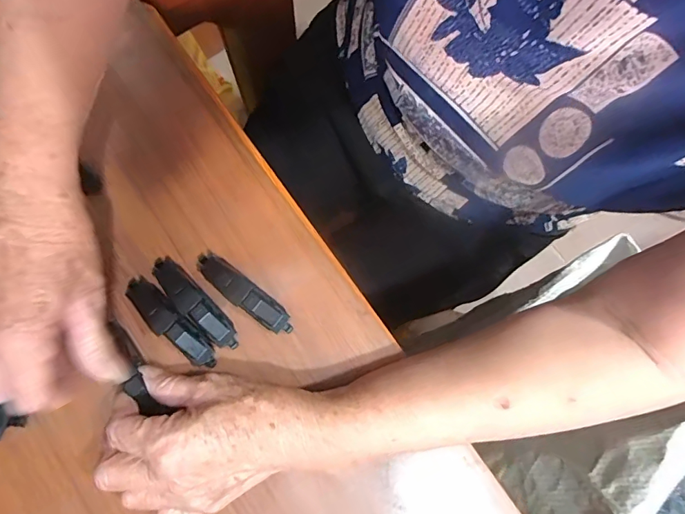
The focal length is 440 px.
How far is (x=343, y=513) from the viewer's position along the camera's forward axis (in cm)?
29.5

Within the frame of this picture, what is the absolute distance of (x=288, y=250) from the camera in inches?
13.08

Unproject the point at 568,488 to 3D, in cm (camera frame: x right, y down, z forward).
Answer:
(23.1, 23.6, 45.8)

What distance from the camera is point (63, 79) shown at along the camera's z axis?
0.221 m

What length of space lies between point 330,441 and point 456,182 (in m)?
0.237

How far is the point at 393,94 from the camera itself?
0.360 m

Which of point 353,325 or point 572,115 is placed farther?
point 353,325

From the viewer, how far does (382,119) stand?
39.0cm

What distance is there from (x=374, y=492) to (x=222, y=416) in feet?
0.393

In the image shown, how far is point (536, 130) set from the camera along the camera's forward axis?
0.926 ft

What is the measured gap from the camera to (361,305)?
32.5 centimetres

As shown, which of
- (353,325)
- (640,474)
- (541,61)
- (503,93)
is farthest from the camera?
(640,474)

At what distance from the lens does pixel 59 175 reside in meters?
0.227

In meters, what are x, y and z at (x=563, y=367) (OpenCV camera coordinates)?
(0.125, 0.063, 0.255)

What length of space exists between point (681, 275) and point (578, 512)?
0.318m

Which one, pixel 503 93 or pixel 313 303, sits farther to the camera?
pixel 313 303

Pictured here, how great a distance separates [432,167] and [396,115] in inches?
2.10

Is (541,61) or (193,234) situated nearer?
(541,61)

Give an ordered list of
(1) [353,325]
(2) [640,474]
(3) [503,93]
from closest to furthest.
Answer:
(3) [503,93] → (1) [353,325] → (2) [640,474]

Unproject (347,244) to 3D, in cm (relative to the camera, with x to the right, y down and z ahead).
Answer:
(0.5, -1.2, 43.6)

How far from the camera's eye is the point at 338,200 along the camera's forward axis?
17.35 inches

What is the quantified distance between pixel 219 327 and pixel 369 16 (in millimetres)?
298

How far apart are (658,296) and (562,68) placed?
0.135 m
